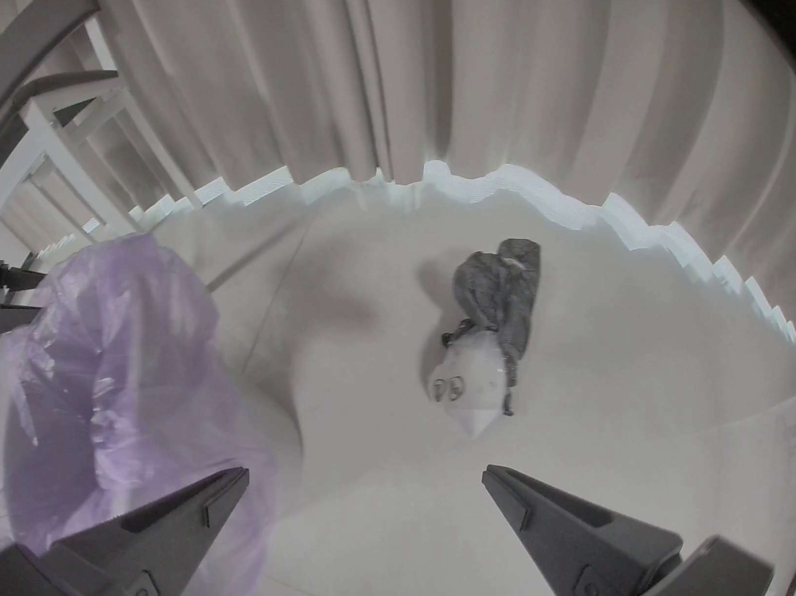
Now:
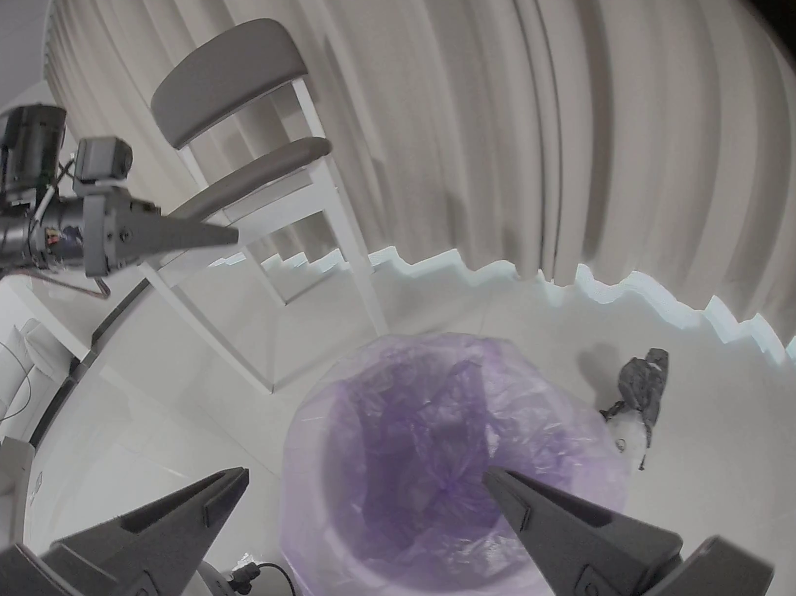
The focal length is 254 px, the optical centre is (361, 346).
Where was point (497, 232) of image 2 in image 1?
[325, 134]
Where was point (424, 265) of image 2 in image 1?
[251, 189]
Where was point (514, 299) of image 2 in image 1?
[346, 209]
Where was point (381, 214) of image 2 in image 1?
[204, 139]
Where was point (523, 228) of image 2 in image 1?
[342, 117]
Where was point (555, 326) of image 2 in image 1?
[393, 233]
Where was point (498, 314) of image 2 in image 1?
[322, 228]
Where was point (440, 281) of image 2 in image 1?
[266, 203]
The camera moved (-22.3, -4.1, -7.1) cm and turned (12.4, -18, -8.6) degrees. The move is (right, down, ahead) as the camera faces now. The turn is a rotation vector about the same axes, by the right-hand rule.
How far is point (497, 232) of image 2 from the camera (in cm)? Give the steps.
Same point in image 1: (325, 134)
Lens distortion: too large to triangulate
Depth ≈ 57.1 cm
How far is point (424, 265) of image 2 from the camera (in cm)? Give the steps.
Same point in image 1: (251, 189)
Lens distortion: too large to triangulate
Depth ≈ 77.4 cm
